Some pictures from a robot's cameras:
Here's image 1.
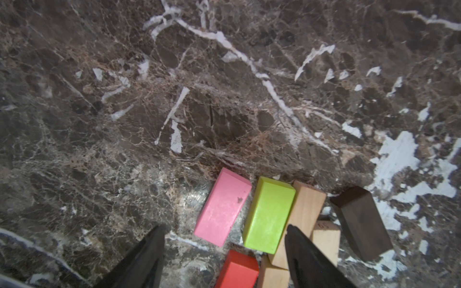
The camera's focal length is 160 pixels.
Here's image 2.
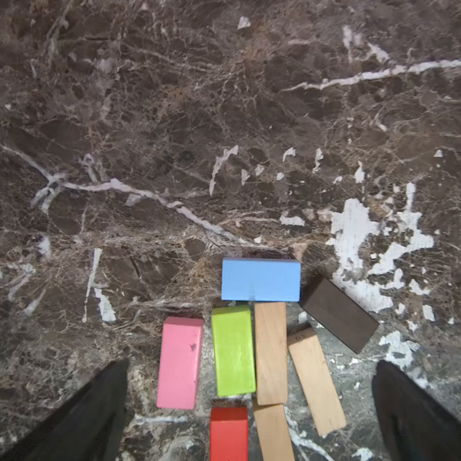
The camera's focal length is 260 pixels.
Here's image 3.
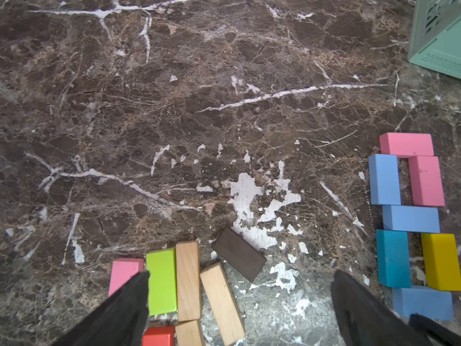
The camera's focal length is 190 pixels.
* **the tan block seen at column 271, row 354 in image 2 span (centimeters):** 7.5
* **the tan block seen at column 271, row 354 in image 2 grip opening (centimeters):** 2.4
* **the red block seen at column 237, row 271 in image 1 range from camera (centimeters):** 14.8
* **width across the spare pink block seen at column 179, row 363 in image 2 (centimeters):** 2.9
